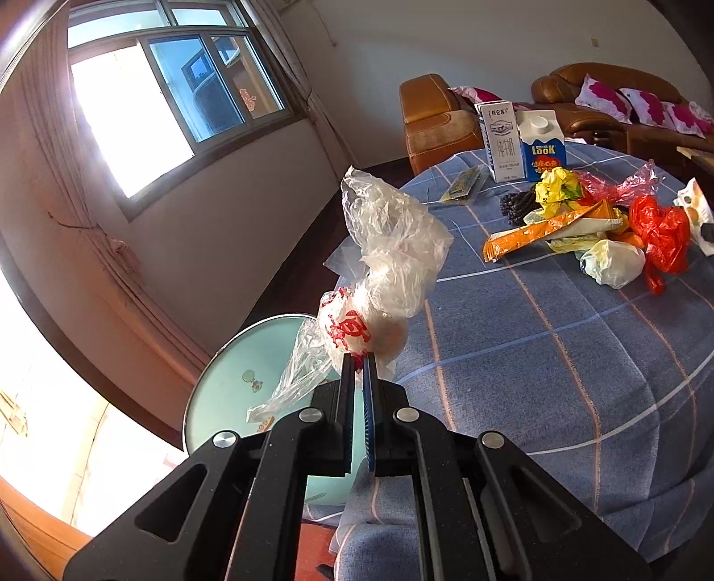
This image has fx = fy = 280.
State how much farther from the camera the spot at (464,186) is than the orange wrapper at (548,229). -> 16.7 cm.
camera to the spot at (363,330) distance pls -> 11.7 cm.
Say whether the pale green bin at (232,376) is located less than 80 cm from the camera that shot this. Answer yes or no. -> Yes.
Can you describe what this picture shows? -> A black gripper holds a crumpled plastic bag near a pale green bin, beside a blue checked cloth scattered with colourful wrappers and cartons, with brown leather sofas and a window in the background.
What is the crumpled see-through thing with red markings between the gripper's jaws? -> It is a crumpled clear plastic bag with red printing on it.
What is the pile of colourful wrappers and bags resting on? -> The pile is resting on a blue checked cloth.
